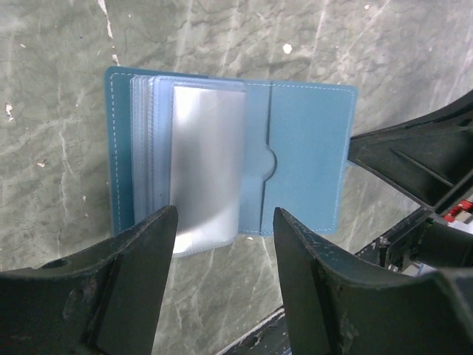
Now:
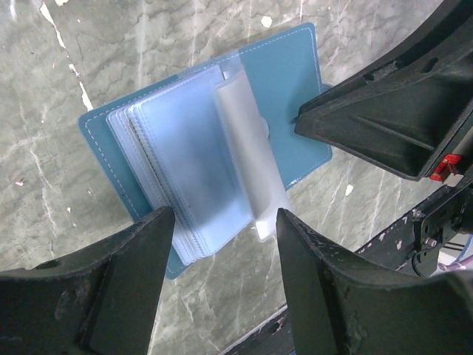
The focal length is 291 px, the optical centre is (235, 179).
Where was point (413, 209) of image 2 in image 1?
[381, 236]
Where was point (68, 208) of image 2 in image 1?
[83, 197]
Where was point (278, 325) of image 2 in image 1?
[257, 339]
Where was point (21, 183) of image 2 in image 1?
[43, 165]
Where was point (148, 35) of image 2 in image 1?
[188, 41]
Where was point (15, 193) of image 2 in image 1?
[34, 174]
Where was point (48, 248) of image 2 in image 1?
[55, 237]
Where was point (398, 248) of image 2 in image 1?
hidden
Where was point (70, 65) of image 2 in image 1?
[114, 55]
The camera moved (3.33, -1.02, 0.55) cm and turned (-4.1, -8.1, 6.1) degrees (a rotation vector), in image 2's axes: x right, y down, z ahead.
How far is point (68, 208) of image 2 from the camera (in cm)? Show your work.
Same point in image 1: (83, 197)
Lens distortion: small
Corrected for the turn = (83, 197) rotated by (4.1, 8.1, -6.1) degrees = (134, 189)
Parallax in x = 134 - 68 = 66 px
Pixels from centre = 134 - 235 = -101 px
Depth = (focal length * move right - pixels from centre * move ahead) / parallax = (291 * 3.33 - (-101) * 0.55) / 66 = (969.03 - (-55.55)) / 66 = 1024.58 / 66 = 15.5 cm
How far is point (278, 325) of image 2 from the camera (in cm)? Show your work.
Same point in image 1: (257, 339)
Lens distortion: small
Corrected for the turn = (257, 339) rotated by (4.1, 8.1, -6.1) degrees = (313, 311)
Parallax in x = 313 - 278 = 35 px
Pixels from centre = 313 - 235 = 78 px
Depth = (focal length * move right - pixels from centre * move ahead) / parallax = (291 * 3.33 - 78 * 0.55) / 35 = (969.03 - 42.9) / 35 = 926.13 / 35 = 26.5 cm
